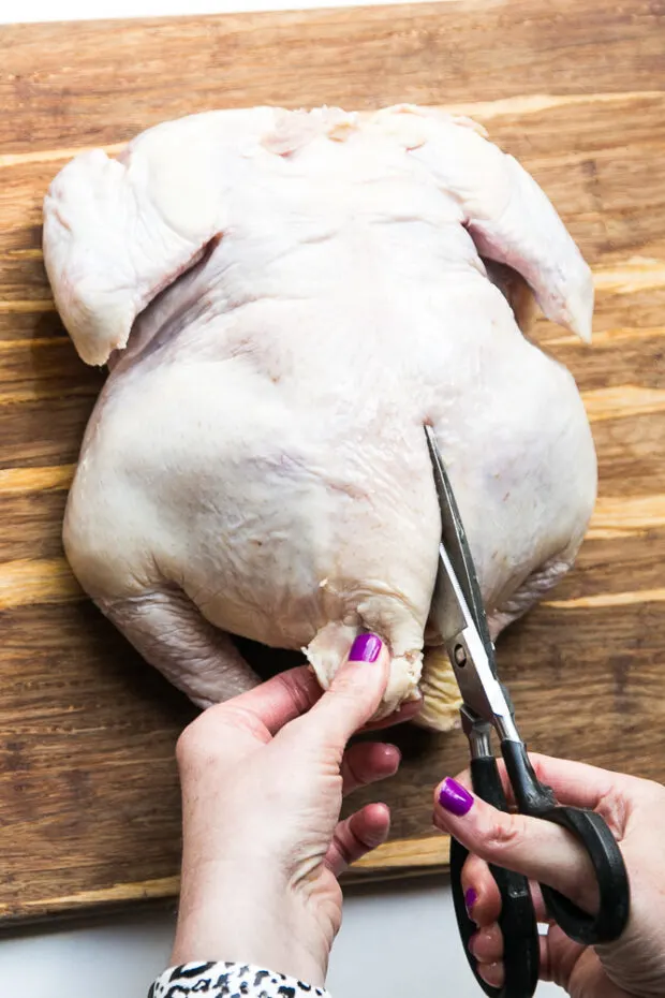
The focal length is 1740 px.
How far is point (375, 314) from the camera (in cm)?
71.8
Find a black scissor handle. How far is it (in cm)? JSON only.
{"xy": [593, 848], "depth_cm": 59.6}
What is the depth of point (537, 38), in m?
0.924
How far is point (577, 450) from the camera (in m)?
0.750
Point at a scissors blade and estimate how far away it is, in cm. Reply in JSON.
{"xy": [457, 561], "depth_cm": 69.8}
